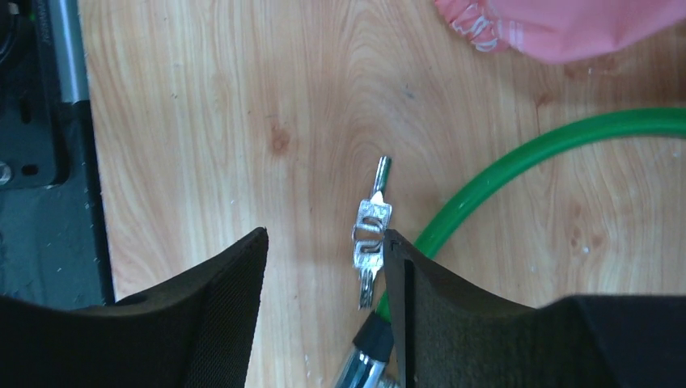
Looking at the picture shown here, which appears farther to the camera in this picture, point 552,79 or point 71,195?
point 71,195

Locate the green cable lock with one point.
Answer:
(526,153)

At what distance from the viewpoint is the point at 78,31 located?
0.21 meters

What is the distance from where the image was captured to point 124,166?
209mm

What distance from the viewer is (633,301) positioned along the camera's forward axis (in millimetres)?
34

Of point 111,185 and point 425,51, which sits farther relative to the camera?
point 111,185

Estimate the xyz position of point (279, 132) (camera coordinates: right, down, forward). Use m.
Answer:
(-0.034, -0.033, 0.197)

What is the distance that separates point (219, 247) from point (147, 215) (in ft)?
0.16

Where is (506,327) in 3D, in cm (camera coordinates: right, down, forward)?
(2.1, 1.7, 4.4)

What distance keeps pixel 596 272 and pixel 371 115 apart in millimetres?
145

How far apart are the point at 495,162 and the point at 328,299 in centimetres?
11.7

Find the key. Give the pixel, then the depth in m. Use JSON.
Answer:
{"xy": [372, 235], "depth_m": 0.192}

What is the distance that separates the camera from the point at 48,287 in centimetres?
21.9

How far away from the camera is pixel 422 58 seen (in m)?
0.18

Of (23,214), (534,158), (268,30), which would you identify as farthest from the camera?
(23,214)

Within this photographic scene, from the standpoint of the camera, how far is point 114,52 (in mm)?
206

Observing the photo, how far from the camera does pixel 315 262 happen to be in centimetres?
19.9

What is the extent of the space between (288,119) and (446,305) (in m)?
0.15

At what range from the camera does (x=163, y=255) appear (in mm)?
210
